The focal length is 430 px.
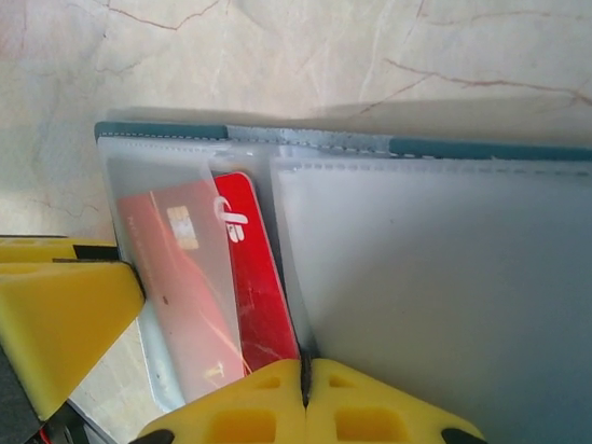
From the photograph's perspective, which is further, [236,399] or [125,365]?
[125,365]

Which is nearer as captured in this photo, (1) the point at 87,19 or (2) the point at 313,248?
(2) the point at 313,248

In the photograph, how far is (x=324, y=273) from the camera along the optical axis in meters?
0.084

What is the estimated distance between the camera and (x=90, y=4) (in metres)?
0.121

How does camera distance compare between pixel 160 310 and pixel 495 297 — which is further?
pixel 160 310

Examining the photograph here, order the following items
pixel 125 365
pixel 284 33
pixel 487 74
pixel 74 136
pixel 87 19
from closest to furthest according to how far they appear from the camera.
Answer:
pixel 487 74
pixel 284 33
pixel 87 19
pixel 74 136
pixel 125 365

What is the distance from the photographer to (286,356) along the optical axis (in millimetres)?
95

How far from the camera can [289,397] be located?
0.072 metres

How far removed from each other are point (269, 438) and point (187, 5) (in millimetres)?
91

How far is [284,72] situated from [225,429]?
2.61 inches

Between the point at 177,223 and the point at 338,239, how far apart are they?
4.7 cm

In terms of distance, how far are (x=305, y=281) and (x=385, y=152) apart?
3.1cm

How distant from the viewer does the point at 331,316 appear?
0.281 feet

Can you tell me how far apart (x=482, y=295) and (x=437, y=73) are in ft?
0.118

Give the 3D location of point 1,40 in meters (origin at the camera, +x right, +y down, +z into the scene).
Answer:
(-0.120, -0.074, 0.172)

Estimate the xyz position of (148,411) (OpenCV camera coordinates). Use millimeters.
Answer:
(-70, 90, 201)

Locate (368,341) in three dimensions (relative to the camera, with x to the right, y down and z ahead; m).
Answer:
(0.014, 0.023, 0.082)

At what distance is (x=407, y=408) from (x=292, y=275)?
34 mm

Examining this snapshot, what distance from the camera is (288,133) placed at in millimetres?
86

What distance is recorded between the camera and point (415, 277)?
7.3 cm

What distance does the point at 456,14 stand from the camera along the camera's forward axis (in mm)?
60

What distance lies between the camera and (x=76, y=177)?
6.55 inches

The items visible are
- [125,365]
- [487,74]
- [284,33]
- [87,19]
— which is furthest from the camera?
[125,365]
